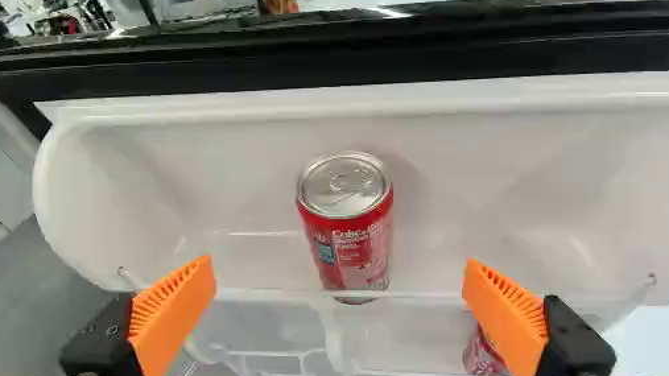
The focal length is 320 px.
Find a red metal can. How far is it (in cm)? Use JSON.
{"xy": [346, 194], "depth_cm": 17.3}
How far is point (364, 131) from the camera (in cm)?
19.5
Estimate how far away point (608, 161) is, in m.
0.19
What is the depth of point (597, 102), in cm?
15.7
